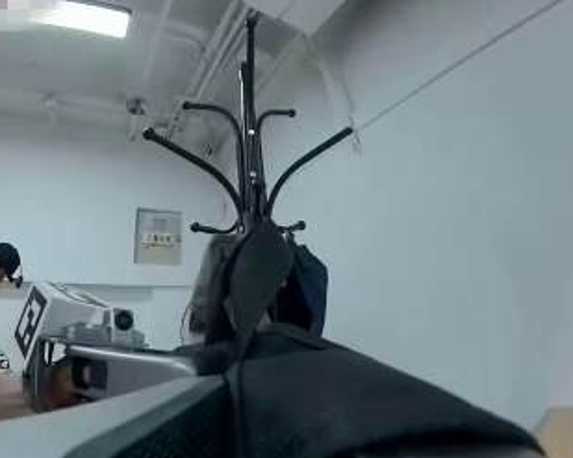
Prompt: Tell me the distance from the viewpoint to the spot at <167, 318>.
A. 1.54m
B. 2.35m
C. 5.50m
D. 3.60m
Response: B.

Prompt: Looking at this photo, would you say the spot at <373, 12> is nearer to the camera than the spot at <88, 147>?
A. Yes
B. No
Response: A.

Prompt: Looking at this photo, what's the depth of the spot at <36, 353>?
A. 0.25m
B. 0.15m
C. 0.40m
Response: B.

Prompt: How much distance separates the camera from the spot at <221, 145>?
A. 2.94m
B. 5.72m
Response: A.

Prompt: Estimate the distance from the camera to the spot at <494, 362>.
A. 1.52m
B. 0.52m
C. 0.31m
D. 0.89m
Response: D.

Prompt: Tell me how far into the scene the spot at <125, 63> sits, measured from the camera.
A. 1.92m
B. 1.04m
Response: A.

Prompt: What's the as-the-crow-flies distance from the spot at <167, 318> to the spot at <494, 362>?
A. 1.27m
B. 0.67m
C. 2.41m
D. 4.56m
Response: C.

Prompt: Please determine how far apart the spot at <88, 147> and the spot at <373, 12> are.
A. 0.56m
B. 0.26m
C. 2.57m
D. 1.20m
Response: C.

